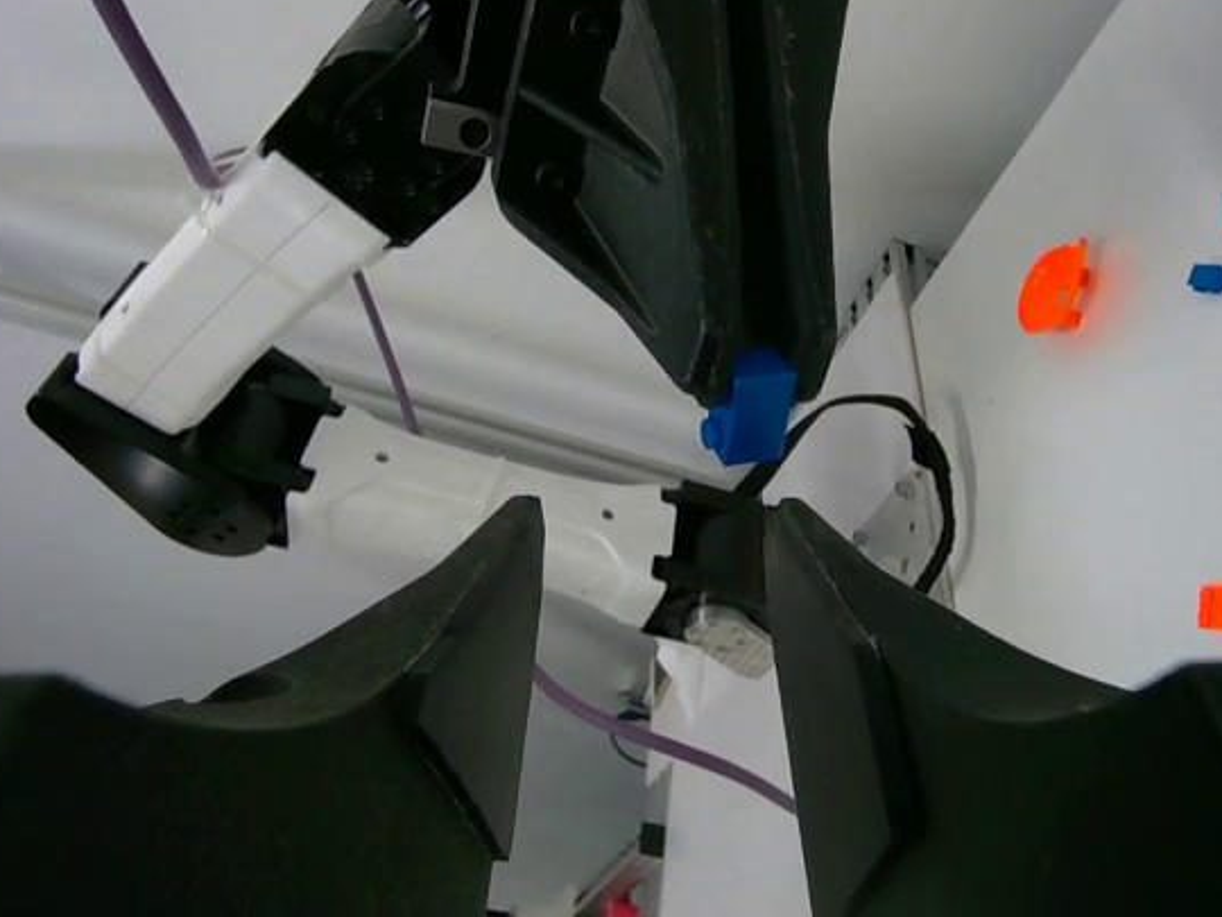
> Checking: how far is the tiny blue lego at (x=747, y=424) from my camera right now?
Around 13.3cm.
> real length of the tiny blue lego at (x=747, y=424)?
Around 1.8cm.
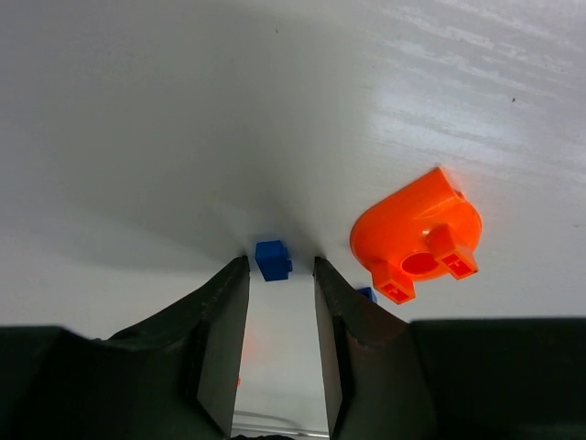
> Checking: how far is the small blue lego at (x=271, y=254) from my camera right now?
Around 13.7cm.
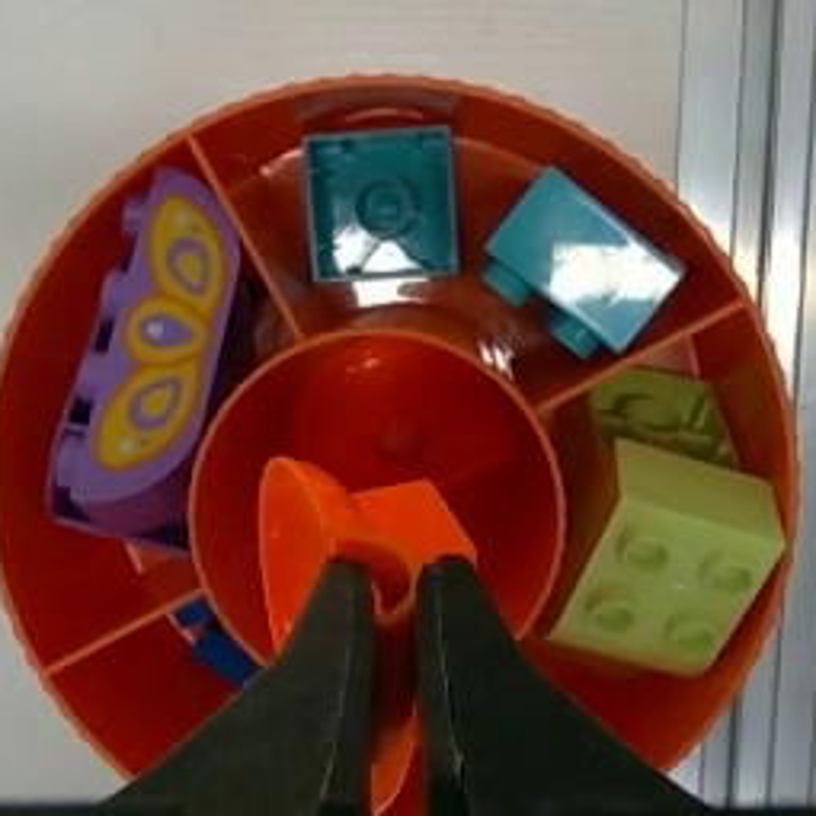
> Checking: how far is the blue lego at (x=564, y=248) from my camera right now?
Around 21.2cm.
